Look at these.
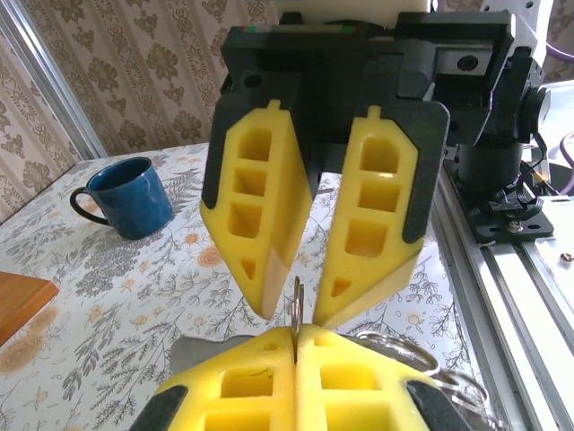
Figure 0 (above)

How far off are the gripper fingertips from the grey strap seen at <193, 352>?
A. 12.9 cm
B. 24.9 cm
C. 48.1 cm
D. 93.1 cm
B.

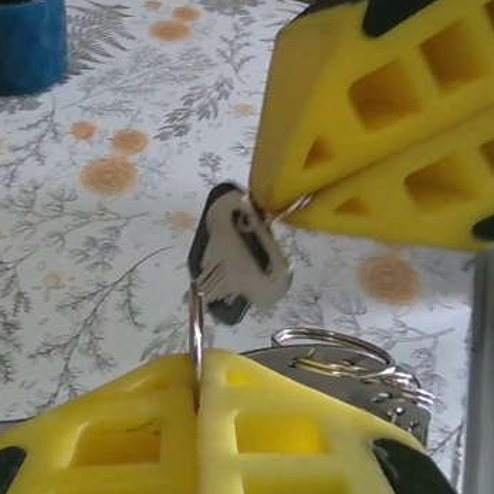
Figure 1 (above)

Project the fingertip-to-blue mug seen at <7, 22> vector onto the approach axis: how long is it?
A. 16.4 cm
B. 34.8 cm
B.

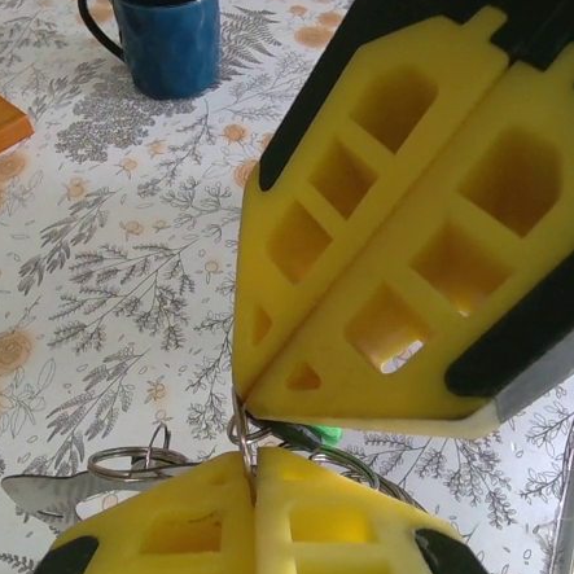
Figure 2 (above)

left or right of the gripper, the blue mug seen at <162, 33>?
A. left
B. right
A.

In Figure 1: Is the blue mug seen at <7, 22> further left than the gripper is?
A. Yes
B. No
A.

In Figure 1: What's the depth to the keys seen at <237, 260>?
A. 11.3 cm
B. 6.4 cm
A.

